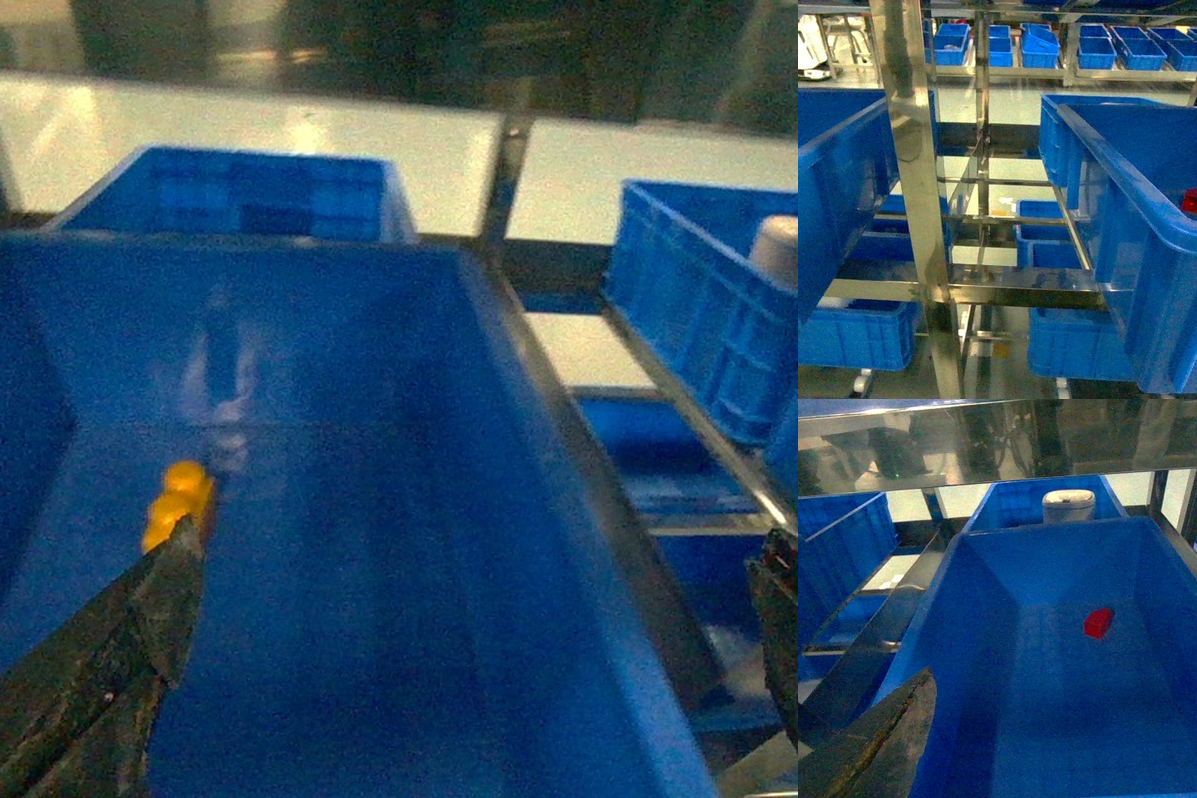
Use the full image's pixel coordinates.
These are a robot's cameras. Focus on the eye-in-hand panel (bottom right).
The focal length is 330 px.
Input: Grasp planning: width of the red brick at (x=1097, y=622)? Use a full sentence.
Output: The red brick at (x=1097, y=622) is approximately 1.7in in width.
